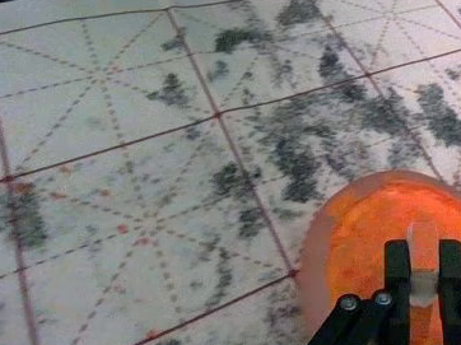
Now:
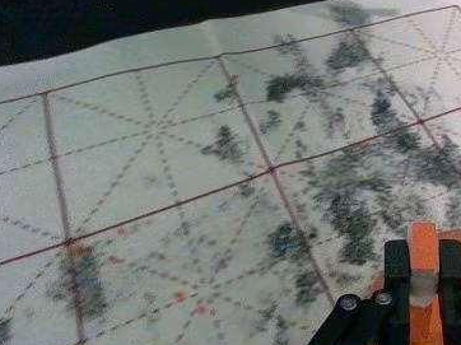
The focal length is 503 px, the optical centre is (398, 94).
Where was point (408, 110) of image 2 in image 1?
[355, 64]
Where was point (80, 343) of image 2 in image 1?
[20, 270]
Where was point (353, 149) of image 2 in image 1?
[300, 98]
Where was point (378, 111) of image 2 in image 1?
[326, 64]
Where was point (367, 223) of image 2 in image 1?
[311, 165]
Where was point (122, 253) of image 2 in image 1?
[64, 190]
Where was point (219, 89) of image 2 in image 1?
[167, 39]
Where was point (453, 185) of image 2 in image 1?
[397, 132]
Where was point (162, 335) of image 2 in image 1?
[103, 264]
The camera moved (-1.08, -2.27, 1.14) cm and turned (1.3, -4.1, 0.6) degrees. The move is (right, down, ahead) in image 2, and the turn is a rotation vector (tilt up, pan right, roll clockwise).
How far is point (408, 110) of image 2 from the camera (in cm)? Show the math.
In image 1: (355, 64)
Lens distortion: small
Corrected for the turn = (355, 64) rotated by (-1.3, 4.1, -0.6) degrees = (391, 76)
Parallax in y = 76 - 110 = -34 px
Pixels from centre = 76 - 94 = -18 px
Depth = (focal length · move down - pixels from centre · move ahead) / parallax = (503 · (-2.27) - (-18) · 1.14) / (-34) = (-1141.81 - (-20.52)) / (-34) = -1121.29 / (-34) = 33.0 cm
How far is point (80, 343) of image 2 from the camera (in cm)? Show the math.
In image 1: (20, 270)
Lens distortion: too large to triangulate
Depth by eye ≈ 20.5 cm
